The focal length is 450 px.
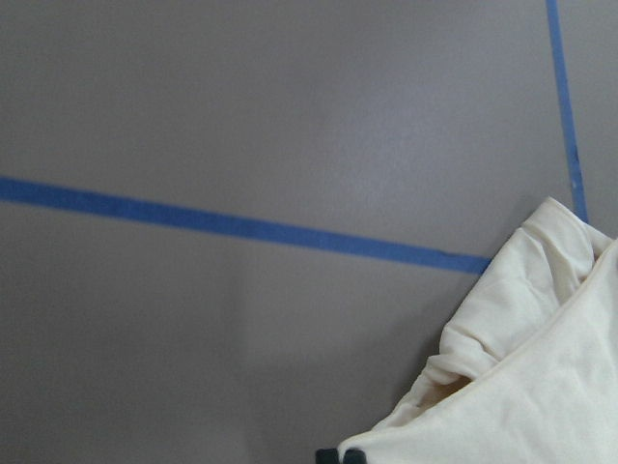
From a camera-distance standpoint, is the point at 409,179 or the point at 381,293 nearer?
the point at 381,293

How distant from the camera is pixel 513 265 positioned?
23.9 cm

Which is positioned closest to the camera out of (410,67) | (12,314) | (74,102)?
(12,314)

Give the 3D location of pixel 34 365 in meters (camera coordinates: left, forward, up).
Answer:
(0.107, 0.173, -0.051)

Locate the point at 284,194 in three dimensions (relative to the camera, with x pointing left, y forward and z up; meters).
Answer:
(0.013, 0.224, 0.020)

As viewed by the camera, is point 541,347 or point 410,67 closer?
point 541,347

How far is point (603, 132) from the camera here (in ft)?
0.99

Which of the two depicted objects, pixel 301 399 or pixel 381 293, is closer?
pixel 301 399

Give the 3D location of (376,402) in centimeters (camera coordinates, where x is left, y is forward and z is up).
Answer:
(-3.1, 20.7, -7.7)

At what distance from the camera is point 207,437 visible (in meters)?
0.18

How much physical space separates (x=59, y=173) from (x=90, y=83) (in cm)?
4.7

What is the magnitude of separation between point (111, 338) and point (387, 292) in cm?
12.7

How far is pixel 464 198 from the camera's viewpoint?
249 mm

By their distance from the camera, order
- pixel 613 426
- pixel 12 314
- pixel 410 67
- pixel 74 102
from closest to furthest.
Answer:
pixel 12 314
pixel 74 102
pixel 613 426
pixel 410 67

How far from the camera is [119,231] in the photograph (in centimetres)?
19.6

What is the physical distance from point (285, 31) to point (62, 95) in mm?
120

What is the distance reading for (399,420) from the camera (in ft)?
0.67

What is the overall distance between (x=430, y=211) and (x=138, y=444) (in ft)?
0.57

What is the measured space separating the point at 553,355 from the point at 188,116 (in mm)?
216

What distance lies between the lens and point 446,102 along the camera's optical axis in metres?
0.27

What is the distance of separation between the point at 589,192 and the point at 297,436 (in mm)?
231

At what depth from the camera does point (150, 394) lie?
7.17 inches

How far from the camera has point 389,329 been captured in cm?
21.9
